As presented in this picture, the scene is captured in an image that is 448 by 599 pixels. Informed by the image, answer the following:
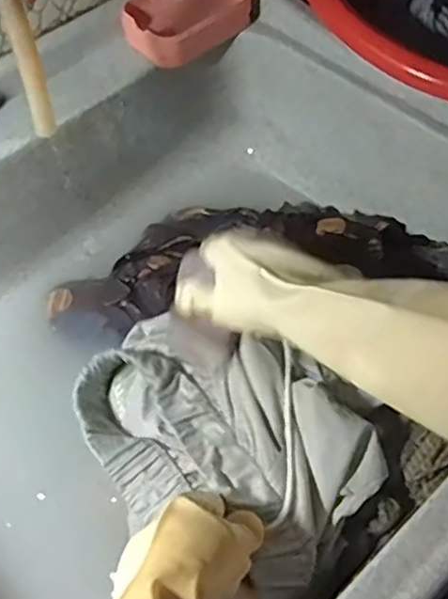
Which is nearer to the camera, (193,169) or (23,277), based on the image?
(23,277)

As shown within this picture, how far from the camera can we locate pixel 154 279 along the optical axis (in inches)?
26.72

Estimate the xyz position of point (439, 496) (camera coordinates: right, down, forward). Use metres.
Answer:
(0.130, 0.119, 0.410)

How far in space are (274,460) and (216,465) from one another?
0.159 feet

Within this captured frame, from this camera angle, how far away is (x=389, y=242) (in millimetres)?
642

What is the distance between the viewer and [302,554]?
47.7 centimetres

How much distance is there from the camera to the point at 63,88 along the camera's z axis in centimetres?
61.0

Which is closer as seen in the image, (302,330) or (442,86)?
(302,330)

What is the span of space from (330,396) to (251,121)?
349 mm

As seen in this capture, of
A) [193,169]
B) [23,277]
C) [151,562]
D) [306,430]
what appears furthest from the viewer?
[193,169]

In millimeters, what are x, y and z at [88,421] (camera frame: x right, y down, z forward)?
(-119, 107, 569)

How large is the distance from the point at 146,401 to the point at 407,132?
0.34 meters

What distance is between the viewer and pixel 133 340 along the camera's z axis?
2.070 feet

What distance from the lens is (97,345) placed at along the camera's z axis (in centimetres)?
65.9

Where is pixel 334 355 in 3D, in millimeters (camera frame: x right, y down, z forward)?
(77, 39, 462)

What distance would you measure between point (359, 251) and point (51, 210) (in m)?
0.31

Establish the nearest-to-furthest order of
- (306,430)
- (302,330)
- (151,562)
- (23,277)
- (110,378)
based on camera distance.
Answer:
(151,562), (302,330), (306,430), (110,378), (23,277)

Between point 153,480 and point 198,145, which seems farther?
point 198,145

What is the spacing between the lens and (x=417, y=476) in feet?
1.73

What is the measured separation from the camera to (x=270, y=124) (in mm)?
738

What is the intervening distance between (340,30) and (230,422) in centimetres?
37.6

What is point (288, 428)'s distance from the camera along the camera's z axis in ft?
1.75

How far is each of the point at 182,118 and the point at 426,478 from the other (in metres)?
0.43
